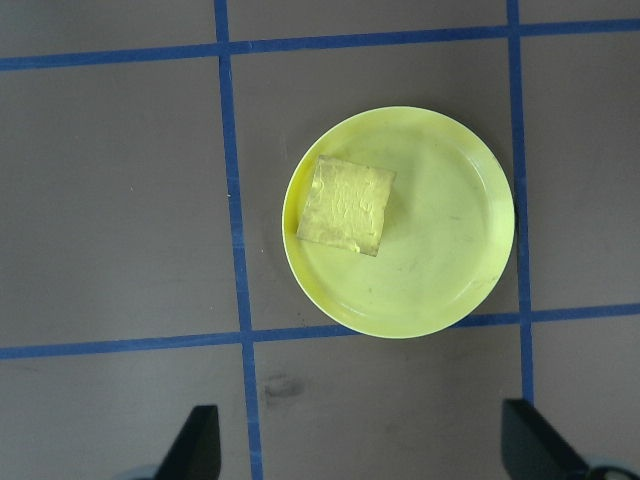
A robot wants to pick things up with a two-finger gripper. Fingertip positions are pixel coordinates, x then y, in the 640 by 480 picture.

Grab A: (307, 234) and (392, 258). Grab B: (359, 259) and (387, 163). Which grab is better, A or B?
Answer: B

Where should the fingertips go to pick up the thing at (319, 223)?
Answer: [[313, 250], [377, 159]]

